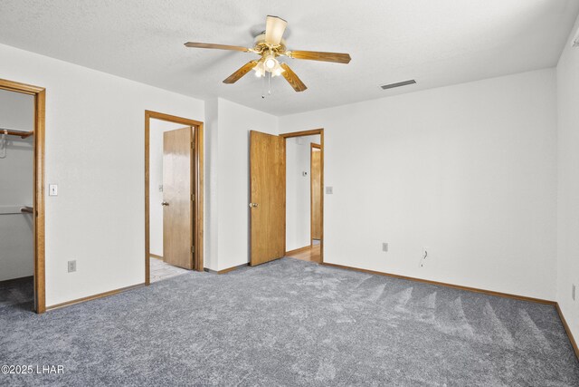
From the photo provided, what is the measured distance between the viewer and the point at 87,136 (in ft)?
10.2

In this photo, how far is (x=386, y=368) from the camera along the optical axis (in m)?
1.96

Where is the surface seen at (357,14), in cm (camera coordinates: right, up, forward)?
(50, 129, 213)

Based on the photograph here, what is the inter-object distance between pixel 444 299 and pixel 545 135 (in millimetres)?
1996

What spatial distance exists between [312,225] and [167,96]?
12.5ft

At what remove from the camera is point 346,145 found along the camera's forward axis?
443cm

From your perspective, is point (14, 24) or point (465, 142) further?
point (465, 142)

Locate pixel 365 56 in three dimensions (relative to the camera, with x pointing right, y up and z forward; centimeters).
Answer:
(73, 130, 281)

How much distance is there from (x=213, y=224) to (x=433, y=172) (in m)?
3.00

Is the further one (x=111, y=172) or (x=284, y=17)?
(x=111, y=172)

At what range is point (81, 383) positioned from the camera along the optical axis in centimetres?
179

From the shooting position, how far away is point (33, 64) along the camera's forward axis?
2.76 meters

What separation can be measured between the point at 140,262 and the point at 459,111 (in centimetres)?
425

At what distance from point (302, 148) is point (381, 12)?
3.73m

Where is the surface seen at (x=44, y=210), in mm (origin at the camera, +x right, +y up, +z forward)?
(-2341, -164, 2818)

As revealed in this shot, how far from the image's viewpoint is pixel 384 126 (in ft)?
13.4

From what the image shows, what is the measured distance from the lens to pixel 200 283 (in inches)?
145

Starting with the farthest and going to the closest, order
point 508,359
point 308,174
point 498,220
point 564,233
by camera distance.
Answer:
1. point 308,174
2. point 498,220
3. point 564,233
4. point 508,359

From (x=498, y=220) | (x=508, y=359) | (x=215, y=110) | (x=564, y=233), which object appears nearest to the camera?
(x=508, y=359)

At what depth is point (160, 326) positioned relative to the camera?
2.53 meters

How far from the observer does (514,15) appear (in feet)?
7.00

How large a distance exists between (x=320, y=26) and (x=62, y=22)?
1959 mm

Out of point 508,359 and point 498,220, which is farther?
point 498,220
